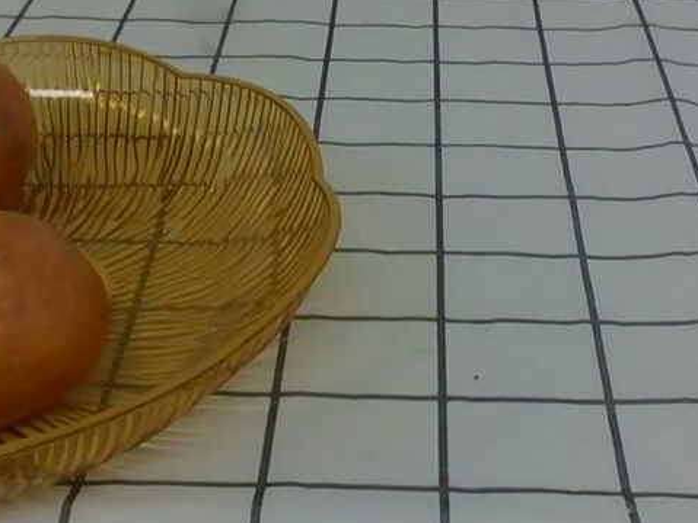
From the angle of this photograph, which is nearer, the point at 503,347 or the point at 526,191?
the point at 503,347

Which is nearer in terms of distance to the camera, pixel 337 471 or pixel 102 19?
pixel 337 471

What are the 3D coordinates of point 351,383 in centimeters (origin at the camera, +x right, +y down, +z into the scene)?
(0.1, 3.5, 38.1)

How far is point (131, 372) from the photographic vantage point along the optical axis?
383 millimetres

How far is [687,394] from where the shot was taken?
375mm

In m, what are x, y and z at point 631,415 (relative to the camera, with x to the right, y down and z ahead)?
(0.079, 0.043, 0.366)

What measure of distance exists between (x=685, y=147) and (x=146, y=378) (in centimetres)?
24.1

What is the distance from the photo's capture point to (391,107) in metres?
0.542

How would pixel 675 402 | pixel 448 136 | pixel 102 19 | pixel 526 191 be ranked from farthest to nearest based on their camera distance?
pixel 102 19
pixel 448 136
pixel 526 191
pixel 675 402

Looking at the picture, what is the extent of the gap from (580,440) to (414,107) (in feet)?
0.718

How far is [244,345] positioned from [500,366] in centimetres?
8.8

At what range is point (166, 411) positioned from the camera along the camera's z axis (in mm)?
333

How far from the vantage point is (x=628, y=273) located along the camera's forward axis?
0.431m

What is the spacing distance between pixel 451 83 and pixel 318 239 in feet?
0.661

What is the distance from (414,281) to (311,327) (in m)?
0.042

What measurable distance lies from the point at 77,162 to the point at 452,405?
0.188 meters

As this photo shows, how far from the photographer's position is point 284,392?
377 mm

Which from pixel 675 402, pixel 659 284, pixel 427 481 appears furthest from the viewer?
pixel 659 284

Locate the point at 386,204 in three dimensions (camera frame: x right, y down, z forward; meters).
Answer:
(0.014, -0.020, 0.471)

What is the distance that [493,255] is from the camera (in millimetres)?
441

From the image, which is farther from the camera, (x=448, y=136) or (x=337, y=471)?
(x=448, y=136)

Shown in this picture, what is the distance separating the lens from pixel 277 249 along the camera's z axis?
415 mm

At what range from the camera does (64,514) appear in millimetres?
334
